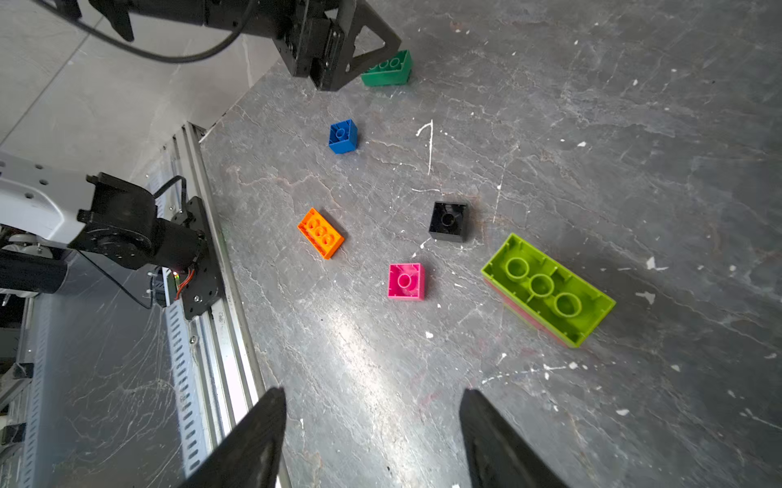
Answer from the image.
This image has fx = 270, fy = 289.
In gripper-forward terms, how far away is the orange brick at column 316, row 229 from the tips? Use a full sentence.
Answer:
Ignoring sideways offset, the orange brick at column 316, row 229 is ahead of the fingertips along the gripper's pointing direction by 9.8 inches.
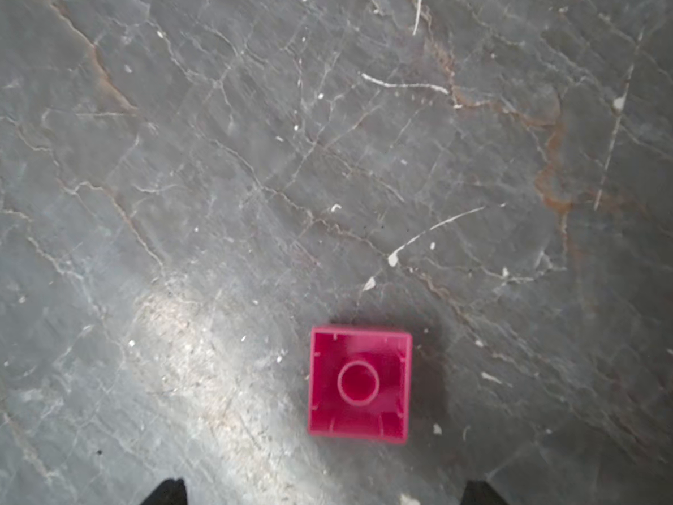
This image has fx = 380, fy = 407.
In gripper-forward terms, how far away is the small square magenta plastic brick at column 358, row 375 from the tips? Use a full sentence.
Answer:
Ignoring sideways offset, the small square magenta plastic brick at column 358, row 375 is ahead of the fingertips along the gripper's pointing direction by 1.4 inches.
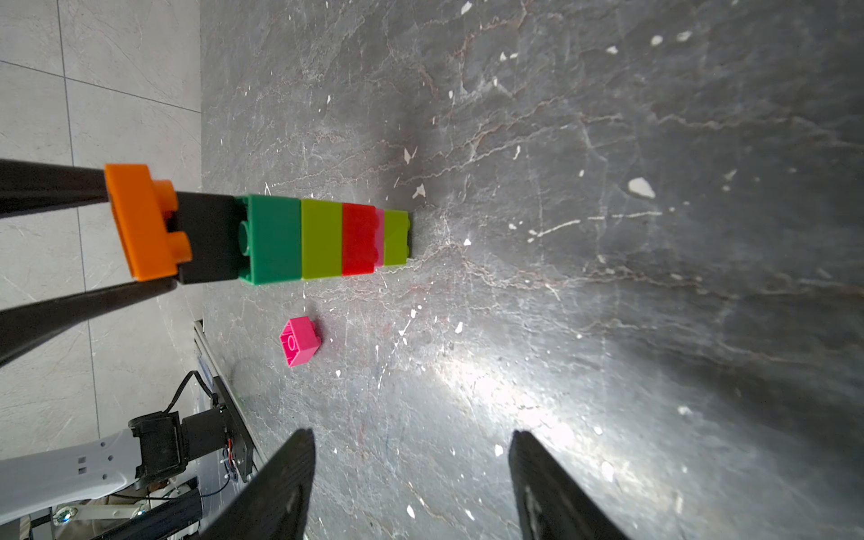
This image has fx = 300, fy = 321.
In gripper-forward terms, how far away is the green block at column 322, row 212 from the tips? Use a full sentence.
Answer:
Ignoring sideways offset, the green block at column 322, row 212 is ahead of the fingertips along the gripper's pointing direction by 2.7 inches.
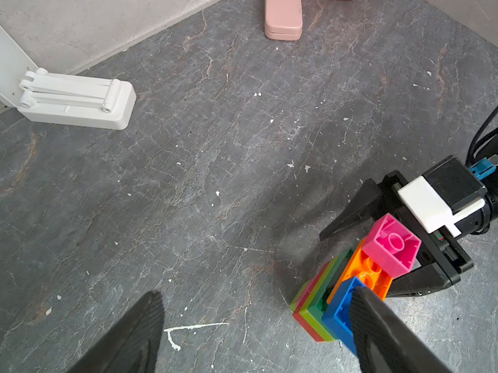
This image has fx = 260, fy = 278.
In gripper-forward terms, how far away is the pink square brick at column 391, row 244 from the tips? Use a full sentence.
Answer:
Ignoring sideways offset, the pink square brick at column 391, row 244 is ahead of the fingertips along the gripper's pointing direction by 3.6 inches.
